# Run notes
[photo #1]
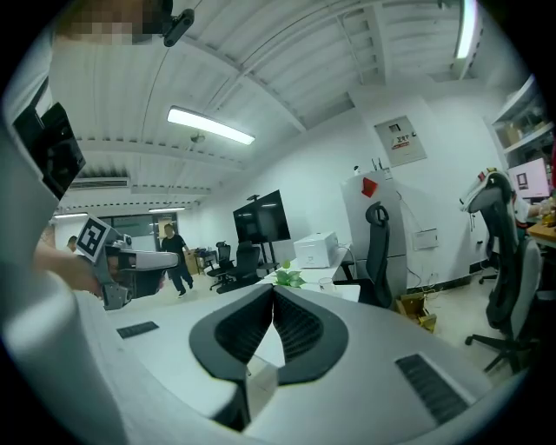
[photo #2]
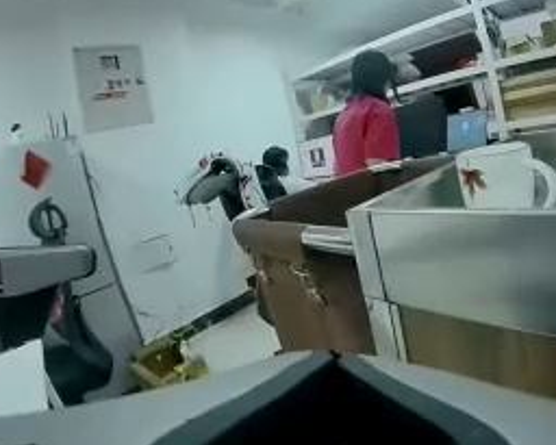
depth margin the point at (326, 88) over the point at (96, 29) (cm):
102
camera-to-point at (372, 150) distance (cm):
129
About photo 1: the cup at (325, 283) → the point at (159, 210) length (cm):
480
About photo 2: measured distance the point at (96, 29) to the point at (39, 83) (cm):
53
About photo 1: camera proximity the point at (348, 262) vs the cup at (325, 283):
cup at (325, 283)
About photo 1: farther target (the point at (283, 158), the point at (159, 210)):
point at (159, 210)
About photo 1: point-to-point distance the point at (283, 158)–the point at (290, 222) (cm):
118
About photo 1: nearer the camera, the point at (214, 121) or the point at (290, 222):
point at (214, 121)
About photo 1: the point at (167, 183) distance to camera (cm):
291
